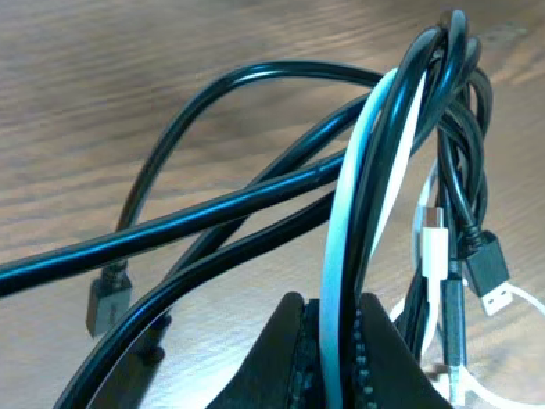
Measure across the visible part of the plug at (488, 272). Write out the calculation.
Real size ≈ 1.3 cm
Endpoints: (468, 278), (505, 267)
Apparent size = √((505 - 468)² + (278 - 267)²) = 39 px
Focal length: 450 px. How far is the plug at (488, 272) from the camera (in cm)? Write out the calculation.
Depth = focal length × real size / apparent size = 450 × 1.3 / 39 = 15.0 cm
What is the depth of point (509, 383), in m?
0.325
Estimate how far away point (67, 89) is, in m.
0.289
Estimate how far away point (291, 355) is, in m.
0.069
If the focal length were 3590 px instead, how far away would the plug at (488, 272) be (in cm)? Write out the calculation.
Depth = focal length × real size / apparent size = 3590 × 1.3 / 39 = 119.7 cm
